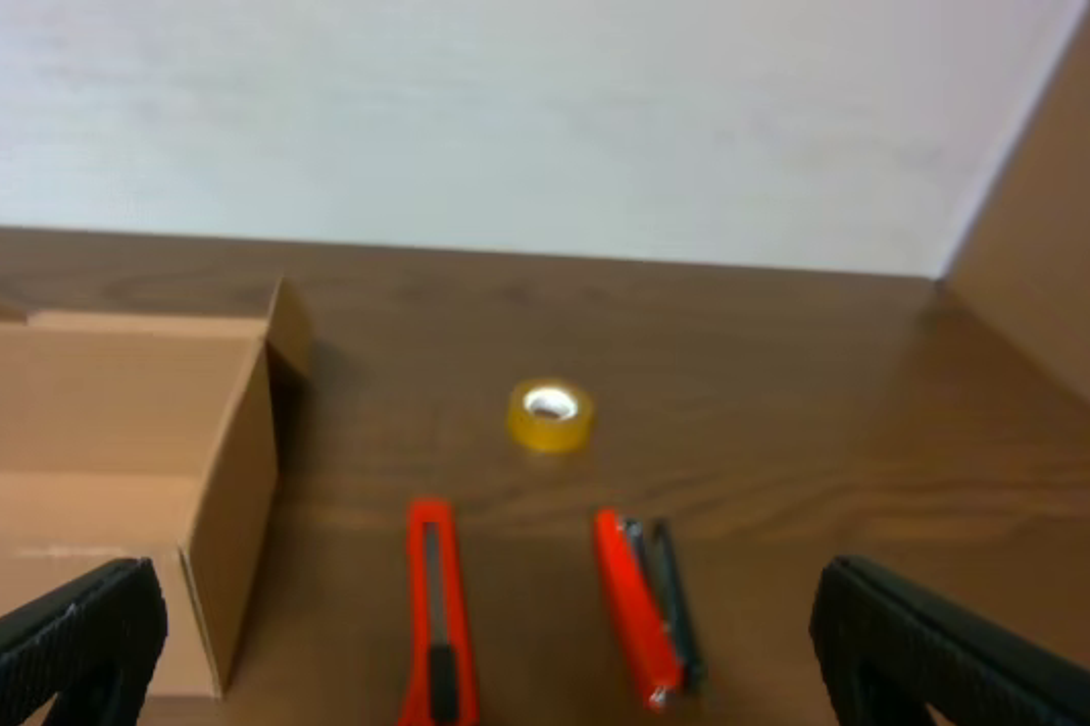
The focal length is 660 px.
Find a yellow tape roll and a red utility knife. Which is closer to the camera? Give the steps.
Yellow tape roll: at (550, 410), depth ~ 45.2 cm
Red utility knife: at (450, 702), depth ~ 28.1 cm
Comparison: 28.1 < 45.2
Answer: red utility knife
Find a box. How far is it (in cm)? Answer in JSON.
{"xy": [52, 439], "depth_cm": 36.1}
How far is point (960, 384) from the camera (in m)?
0.537
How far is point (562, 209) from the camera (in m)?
0.629
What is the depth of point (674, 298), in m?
0.607
